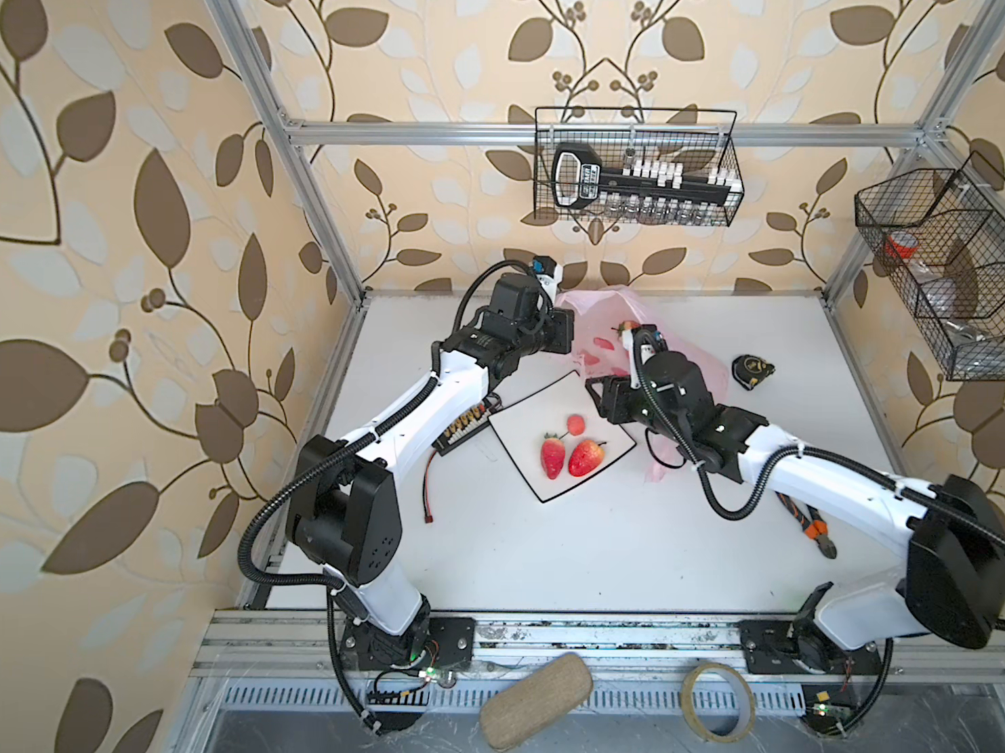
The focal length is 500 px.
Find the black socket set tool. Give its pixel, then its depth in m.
(579, 175), 0.856 m
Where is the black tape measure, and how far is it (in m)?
(749, 370), 1.045 m
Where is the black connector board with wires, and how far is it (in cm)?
(476, 420), 99.7 cm
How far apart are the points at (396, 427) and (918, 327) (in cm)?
76.4
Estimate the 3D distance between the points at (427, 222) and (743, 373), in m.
0.762
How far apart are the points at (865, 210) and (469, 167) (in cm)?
73.0
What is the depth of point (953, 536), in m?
0.476
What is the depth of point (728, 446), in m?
0.575
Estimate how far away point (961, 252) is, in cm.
81.8
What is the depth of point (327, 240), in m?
1.135
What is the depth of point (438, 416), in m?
0.535
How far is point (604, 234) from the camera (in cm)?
113.3
